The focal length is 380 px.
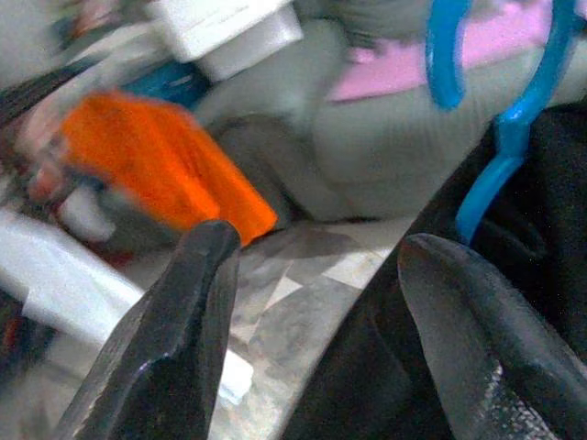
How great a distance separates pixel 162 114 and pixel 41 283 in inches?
17.26

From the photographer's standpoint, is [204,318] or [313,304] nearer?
[204,318]

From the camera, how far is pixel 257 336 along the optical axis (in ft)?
3.359

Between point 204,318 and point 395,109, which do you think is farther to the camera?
point 395,109

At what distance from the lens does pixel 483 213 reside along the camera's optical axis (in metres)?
0.124

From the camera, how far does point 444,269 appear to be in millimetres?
79

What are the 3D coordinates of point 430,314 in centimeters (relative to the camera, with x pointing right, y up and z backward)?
(3.1, -2.2, -8.8)

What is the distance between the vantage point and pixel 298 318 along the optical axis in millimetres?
1009

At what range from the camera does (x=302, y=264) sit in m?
1.138

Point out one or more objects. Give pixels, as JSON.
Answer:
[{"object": "blue hanger", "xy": [509, 137]}]

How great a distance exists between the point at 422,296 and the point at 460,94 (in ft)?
0.217

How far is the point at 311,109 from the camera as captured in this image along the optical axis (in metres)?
0.948

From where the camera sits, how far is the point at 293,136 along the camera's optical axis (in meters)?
0.956

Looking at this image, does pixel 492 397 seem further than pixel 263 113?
No

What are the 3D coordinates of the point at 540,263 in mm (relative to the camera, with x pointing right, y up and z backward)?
(79, -14, -119)

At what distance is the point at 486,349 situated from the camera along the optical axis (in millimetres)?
63

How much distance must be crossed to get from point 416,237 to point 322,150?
870mm

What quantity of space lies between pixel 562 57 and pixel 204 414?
0.412ft
